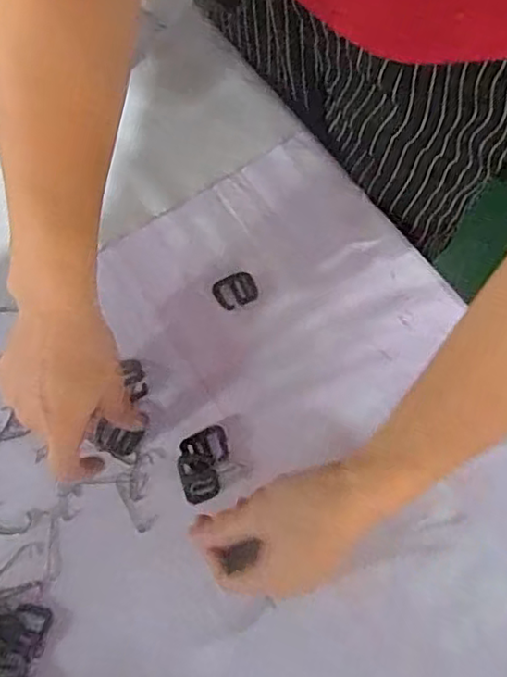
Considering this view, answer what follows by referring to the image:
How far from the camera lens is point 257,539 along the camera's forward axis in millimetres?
361

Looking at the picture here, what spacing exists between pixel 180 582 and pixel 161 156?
1.090 ft

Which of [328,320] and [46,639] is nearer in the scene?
[46,639]

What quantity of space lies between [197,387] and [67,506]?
0.399 feet

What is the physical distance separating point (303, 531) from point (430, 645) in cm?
15.0

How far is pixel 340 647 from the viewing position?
16.52 inches

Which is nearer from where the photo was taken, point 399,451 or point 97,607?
point 399,451

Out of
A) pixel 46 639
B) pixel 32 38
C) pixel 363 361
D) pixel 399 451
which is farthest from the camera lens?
pixel 363 361

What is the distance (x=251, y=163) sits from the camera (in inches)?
20.50

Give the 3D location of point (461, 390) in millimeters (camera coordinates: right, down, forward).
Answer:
(101, 25, 307)

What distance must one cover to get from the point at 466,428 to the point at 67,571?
28.1 centimetres

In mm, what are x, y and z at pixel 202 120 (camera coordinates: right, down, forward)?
(-45, -192, 529)

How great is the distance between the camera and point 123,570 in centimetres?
42.8

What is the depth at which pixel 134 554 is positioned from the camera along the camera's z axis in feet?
1.412

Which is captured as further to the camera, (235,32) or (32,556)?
(235,32)

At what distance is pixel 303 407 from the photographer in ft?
1.512

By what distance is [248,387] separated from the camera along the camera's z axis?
0.462 m

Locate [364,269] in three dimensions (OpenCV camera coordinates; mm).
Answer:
(89, -55, 494)

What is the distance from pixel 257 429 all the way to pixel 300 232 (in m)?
0.163

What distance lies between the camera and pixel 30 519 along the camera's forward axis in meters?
0.431

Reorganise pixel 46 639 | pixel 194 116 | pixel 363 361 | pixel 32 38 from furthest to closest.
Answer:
pixel 194 116
pixel 363 361
pixel 46 639
pixel 32 38

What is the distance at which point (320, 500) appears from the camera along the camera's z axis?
0.341 meters

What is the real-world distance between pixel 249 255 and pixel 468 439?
0.248 metres
